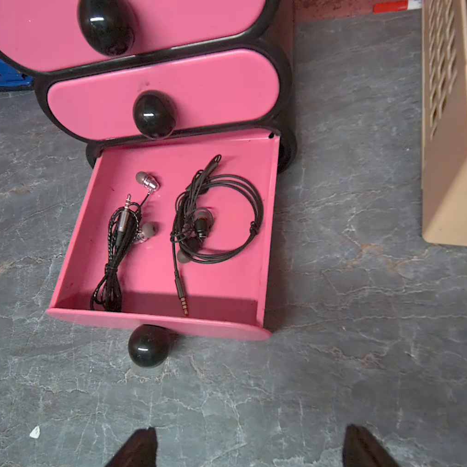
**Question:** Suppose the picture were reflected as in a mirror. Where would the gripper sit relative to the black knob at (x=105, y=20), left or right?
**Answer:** left

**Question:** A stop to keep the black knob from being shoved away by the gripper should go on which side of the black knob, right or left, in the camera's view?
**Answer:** left

